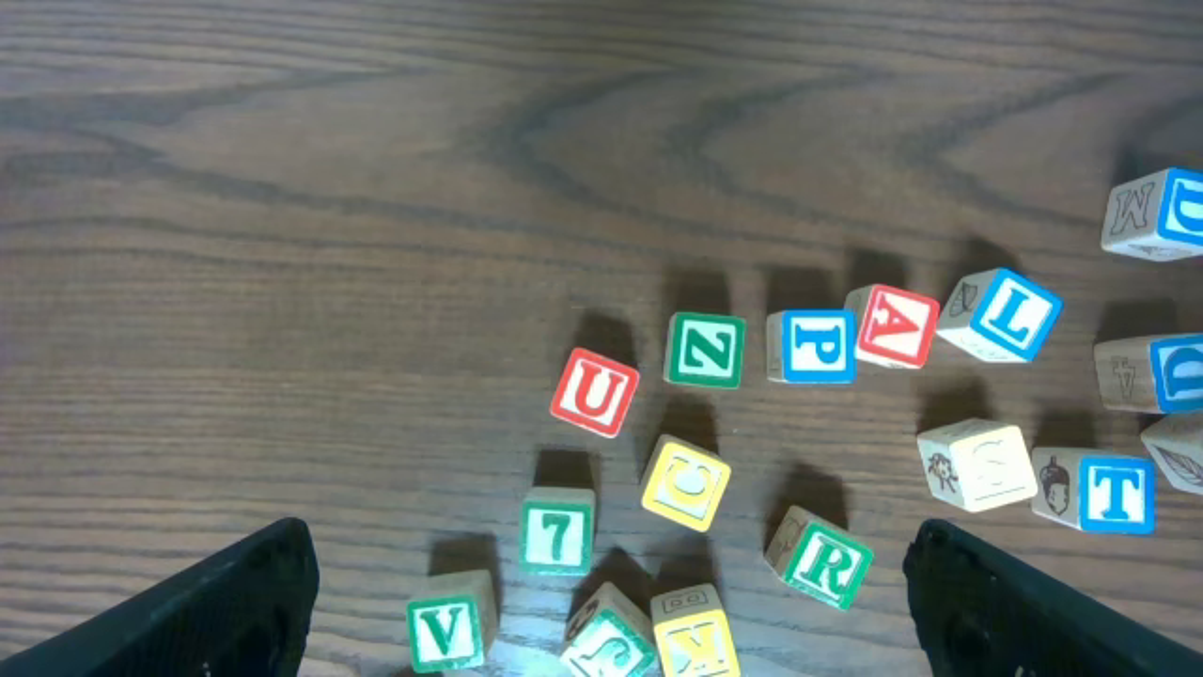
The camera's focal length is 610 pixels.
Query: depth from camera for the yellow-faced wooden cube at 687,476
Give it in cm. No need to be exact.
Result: It's roughly 25 centimetres from the lens.
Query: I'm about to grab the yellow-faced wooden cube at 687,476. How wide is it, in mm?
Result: Looks like 33 millimetres.
